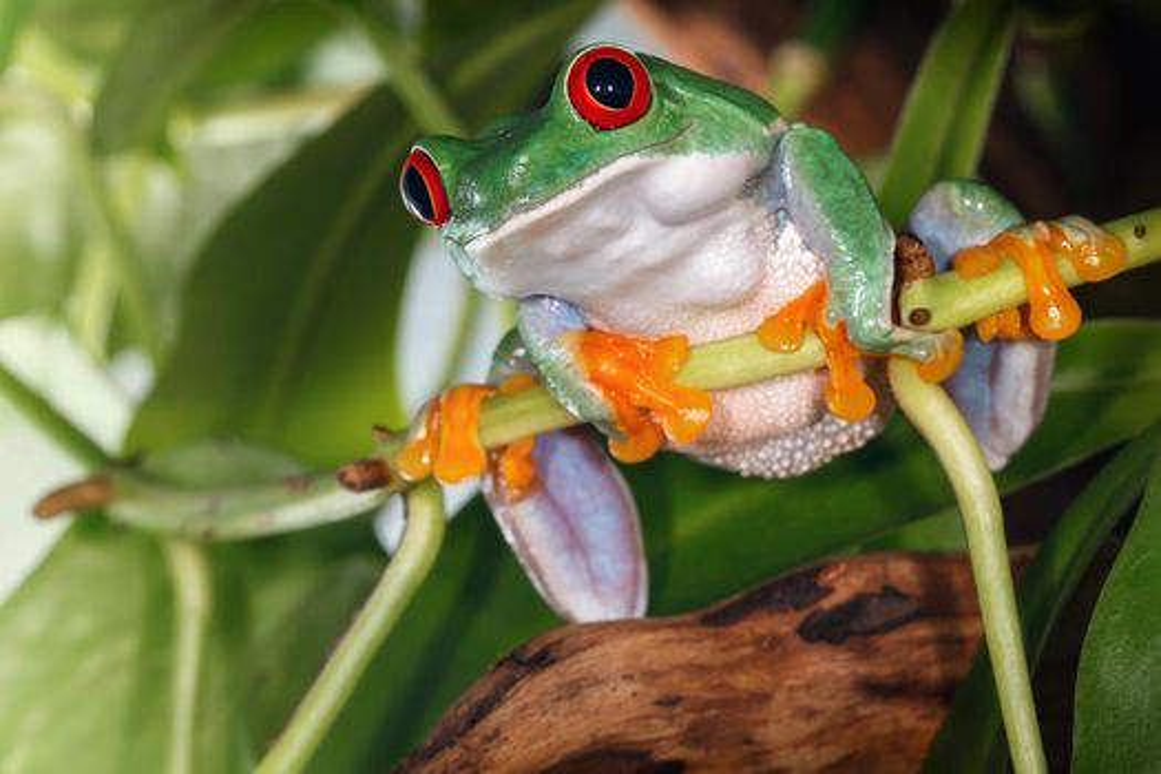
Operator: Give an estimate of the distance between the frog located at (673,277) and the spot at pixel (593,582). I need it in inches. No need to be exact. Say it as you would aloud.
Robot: One inch.
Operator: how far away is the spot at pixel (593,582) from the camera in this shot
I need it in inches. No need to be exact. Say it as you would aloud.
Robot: Seven inches.
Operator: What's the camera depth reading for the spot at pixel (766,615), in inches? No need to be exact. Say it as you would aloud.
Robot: Seven inches.
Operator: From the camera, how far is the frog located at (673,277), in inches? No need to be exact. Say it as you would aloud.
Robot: Seven inches.
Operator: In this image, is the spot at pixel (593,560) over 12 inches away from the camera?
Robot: No.
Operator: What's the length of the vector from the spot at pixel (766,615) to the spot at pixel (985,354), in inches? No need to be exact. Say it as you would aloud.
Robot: One inch.
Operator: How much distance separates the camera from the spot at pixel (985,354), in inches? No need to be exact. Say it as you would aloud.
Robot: Seven inches.
